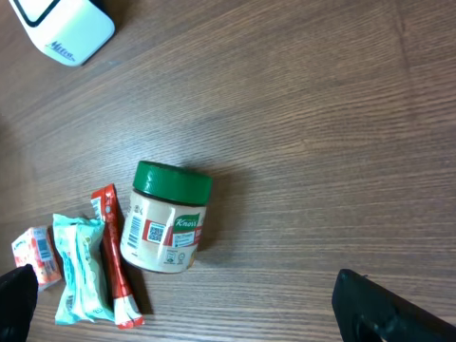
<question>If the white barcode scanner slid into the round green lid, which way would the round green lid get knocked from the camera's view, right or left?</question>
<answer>right</answer>
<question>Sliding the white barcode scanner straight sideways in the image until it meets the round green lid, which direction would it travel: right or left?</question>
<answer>right</answer>
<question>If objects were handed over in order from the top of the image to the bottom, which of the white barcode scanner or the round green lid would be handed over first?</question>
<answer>the white barcode scanner</answer>
